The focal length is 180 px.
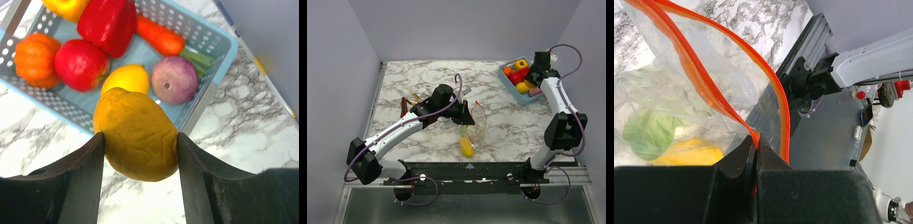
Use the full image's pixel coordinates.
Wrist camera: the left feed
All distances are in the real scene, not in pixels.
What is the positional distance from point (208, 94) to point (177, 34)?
0.12 m

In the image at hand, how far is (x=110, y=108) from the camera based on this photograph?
145mm

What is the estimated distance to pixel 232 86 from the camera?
0.32 metres

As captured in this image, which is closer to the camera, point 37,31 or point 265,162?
point 37,31

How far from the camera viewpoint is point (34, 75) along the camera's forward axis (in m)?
0.26

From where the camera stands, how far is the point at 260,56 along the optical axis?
1.022 ft

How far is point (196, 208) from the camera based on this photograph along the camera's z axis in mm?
83

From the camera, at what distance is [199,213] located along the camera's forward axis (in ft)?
0.26

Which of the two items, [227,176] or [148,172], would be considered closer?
[227,176]

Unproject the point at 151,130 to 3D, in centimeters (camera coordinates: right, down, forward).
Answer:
(0.1, 1.3, 13.3)

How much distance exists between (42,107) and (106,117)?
0.503 feet

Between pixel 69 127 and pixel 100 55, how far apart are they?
150mm

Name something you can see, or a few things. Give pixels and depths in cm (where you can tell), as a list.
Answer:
- blue mesh basket (206,98)
- yellow-orange rounded food (137,133): 13.2 cm
- red pepper (107,21): 25.1 cm

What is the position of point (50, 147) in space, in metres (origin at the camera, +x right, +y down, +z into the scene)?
(-0.185, 0.065, 0.337)

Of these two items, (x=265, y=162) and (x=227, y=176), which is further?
(x=265, y=162)

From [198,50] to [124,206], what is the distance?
0.30 metres

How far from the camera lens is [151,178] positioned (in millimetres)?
132

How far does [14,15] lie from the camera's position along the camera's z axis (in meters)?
0.25
